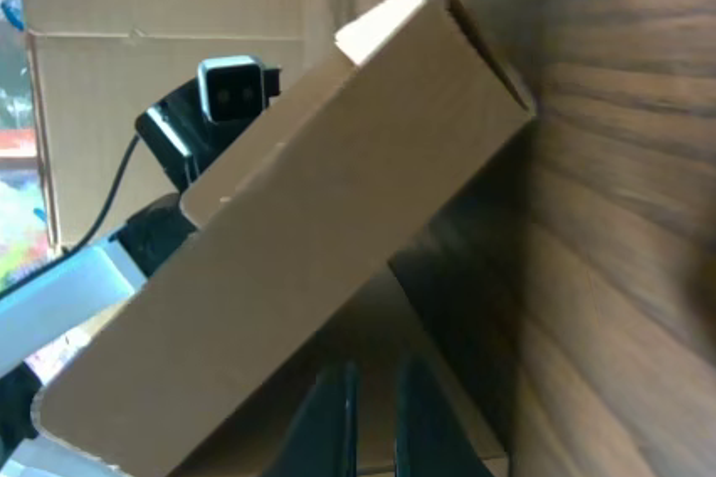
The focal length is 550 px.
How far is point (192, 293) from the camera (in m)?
0.121
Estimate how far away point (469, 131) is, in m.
0.127
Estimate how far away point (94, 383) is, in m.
0.120
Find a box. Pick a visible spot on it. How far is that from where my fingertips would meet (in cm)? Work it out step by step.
Where the fingertips would meet: at (363, 400), depth ≈ 9.5 cm
Box: at (333, 178), depth ≈ 12.2 cm
Ahead = object depth − fingertip depth = 12.2 − 9.5 = 2.7 cm
Right of the fingertips ≈ -0.7 cm
Down from the fingertips ≈ -4.0 cm
Total distance = √(ahead² + right² + down²) = √(2.7² + (-0.7)² + (-4.0)²) = 4.9 cm
